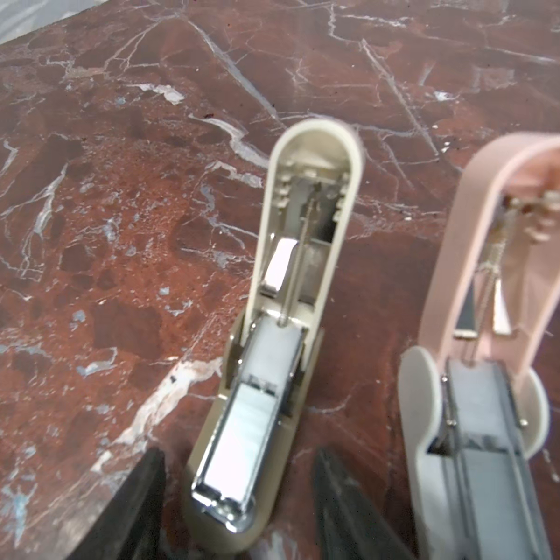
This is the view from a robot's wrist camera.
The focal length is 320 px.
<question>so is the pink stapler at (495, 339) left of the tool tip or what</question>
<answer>no</answer>
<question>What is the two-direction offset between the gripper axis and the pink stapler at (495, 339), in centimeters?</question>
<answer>The in-plane displacement from the gripper axis to the pink stapler at (495, 339) amounts to 7.3 centimeters right and 3.6 centimeters up.</answer>
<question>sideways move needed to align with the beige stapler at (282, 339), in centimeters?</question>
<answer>1.6 centimeters right to line up with the beige stapler at (282, 339).</answer>
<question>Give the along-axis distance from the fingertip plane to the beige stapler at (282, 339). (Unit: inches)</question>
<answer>Around 0.8 inches forward.</answer>
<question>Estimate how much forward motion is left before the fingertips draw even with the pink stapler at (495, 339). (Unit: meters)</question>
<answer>0.008 meters more.</answer>
